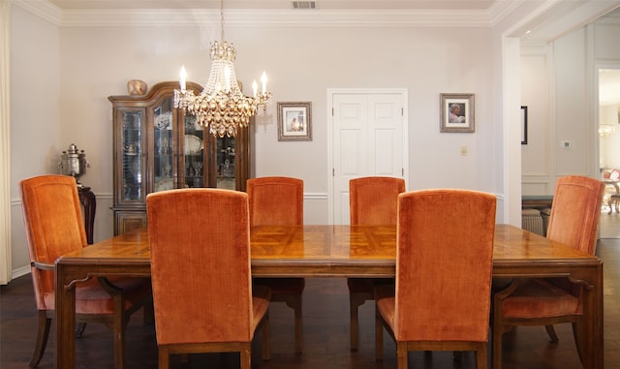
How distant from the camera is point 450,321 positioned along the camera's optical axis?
142cm

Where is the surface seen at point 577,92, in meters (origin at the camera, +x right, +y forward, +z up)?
(3.61, 4.89, 1.24)

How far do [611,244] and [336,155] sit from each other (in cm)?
386

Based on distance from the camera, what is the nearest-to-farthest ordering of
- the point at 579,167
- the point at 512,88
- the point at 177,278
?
the point at 177,278, the point at 512,88, the point at 579,167

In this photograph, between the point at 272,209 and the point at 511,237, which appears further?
the point at 272,209

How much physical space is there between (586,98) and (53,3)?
6.61 meters

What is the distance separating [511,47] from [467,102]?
687 millimetres

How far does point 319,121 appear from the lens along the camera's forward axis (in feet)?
13.7

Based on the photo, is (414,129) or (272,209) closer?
(272,209)

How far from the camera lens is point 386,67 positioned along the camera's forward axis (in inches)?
164

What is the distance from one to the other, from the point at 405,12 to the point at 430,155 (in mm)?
1634

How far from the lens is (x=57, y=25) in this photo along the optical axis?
412 cm

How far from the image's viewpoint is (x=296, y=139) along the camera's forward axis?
418 centimetres

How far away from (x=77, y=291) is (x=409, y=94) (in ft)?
12.0

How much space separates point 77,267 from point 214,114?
1.43 meters

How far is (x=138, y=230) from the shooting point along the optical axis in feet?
7.67

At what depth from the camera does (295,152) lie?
420cm

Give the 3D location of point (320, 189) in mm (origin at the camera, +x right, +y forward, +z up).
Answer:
(118, 4223, -56)

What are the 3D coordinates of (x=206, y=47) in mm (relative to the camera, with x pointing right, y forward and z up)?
(-1178, 4145, 1559)

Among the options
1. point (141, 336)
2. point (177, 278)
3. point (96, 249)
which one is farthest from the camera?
point (141, 336)

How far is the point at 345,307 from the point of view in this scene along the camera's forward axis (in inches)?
109

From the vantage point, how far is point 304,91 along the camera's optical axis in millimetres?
4164

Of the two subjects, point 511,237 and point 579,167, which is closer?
point 511,237
